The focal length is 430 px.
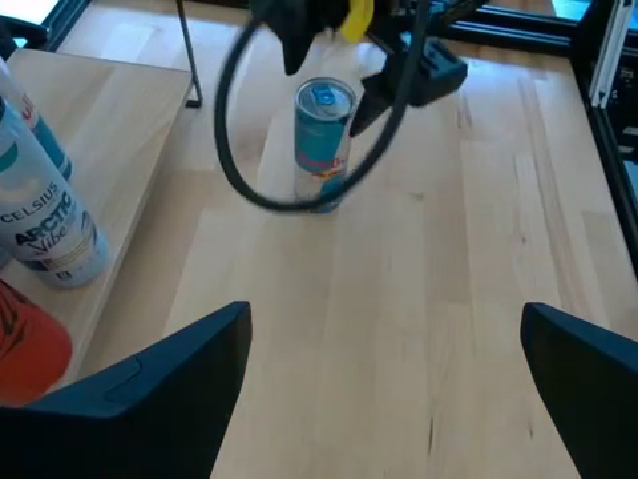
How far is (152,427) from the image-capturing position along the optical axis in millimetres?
64

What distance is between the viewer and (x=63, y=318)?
0.34 metres

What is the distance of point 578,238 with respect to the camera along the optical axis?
1.514 ft

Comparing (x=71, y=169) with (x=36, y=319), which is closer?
(x=36, y=319)

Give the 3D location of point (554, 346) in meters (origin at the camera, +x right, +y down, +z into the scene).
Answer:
(0.050, 0.023, 0.088)

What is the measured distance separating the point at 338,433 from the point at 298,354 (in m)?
0.07

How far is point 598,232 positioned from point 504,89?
24.1 centimetres

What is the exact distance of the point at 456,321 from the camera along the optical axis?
40.3 centimetres

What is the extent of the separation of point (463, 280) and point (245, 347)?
36.3cm

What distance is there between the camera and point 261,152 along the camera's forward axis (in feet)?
1.65

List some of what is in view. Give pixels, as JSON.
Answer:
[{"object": "black cable", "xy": [222, 125]}]

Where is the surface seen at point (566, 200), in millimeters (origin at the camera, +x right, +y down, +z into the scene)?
(293, -46, 489)

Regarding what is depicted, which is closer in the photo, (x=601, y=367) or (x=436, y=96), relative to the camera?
(x=601, y=367)

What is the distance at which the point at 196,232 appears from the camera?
0.44 meters

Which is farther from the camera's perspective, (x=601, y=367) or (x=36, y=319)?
(x=36, y=319)

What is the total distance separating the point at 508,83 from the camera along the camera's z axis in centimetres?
59.5

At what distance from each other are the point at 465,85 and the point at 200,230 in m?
0.41

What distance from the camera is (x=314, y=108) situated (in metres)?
0.36
